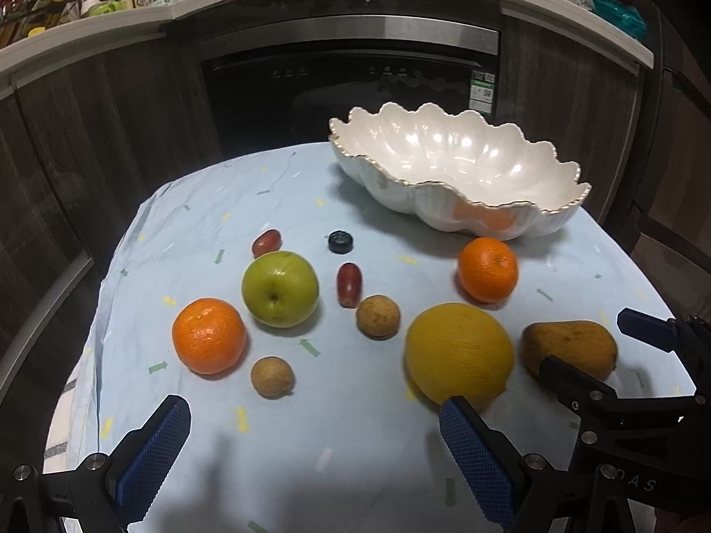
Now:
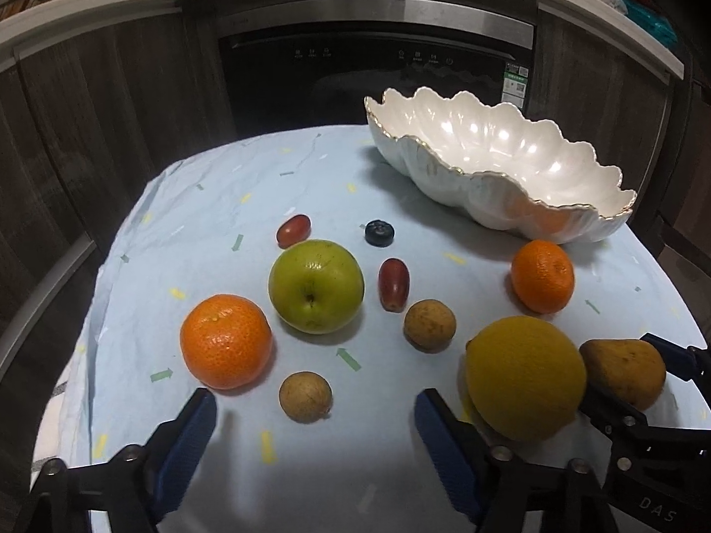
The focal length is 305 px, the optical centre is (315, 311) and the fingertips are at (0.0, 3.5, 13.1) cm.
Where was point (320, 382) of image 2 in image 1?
[282, 364]
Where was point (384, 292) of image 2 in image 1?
[340, 291]
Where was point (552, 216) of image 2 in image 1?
[494, 214]
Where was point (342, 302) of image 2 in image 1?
[299, 300]
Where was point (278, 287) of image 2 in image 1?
[247, 291]
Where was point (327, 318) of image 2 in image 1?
[288, 314]
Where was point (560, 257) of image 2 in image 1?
[502, 251]
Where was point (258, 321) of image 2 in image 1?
[233, 318]
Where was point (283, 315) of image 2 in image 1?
[255, 313]
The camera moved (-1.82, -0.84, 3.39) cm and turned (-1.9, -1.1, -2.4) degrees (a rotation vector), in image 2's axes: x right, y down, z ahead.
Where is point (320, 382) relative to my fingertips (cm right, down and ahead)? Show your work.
Same point in image 1: (282, 364)
Lens distortion: small
Corrected for the turn = (282, 364) rotated by (1.9, 1.1, 2.4) degrees = (286, 352)
Shift in x = 286 − 320 = -34 px
Pixels from centre = 286 − 315 = -29 px
Depth = (focal length × move right − pixels from centre × move ahead) / shift = (305 × (-1.82) − (-29) × 3.39) / (-34) = (-555.1 − (-98.31)) / (-34) = -456.79 / (-34) = 13.4 cm
Right of the camera = (x − centre x) × depth / focal length = (320 − 315) × 13.4 / 305 = 0.2 cm
Down from the camera = (y − centre y) × depth / focal length = (382 − 311) × 13.4 / 305 = 3.1 cm
From the fingertips = (right, down, depth) − fingertips = (0.2, 3.1, 13.4) − (0.0, 3.5, 13.1) = (0.2, -0.4, 0.3) cm
Would the fingertips close on that exact spot? yes
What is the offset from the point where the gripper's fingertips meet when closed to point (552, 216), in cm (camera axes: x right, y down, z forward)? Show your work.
Same point in image 1: (494, 214)
Lens distortion: too large to triangulate
Depth ≈ 14.2 cm
Right of the camera ≈ 15.0 cm
Down from the camera ≈ -6.1 cm
From the fingertips = (right, down, depth) − fingertips = (15.0, -6.1, 14.2) − (0.0, 3.5, 13.1) = (15.0, -9.6, 1.1) cm
Would the fingertips close on that exact spot? no
